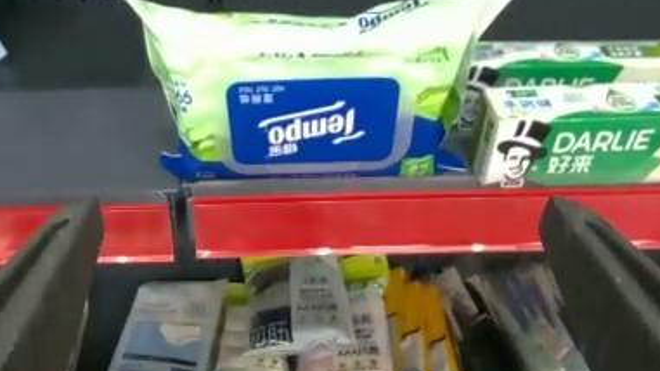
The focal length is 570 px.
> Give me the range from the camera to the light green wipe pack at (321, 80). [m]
Approximately 0.318 m.
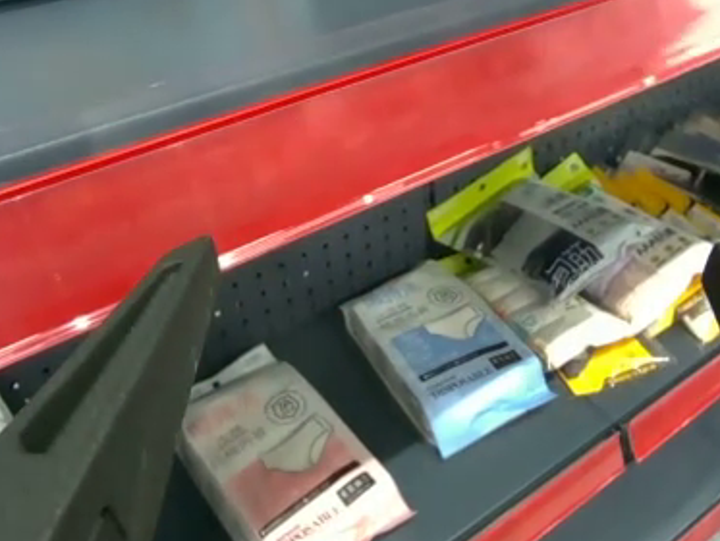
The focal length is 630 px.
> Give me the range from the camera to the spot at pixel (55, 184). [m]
Approximately 0.166 m.
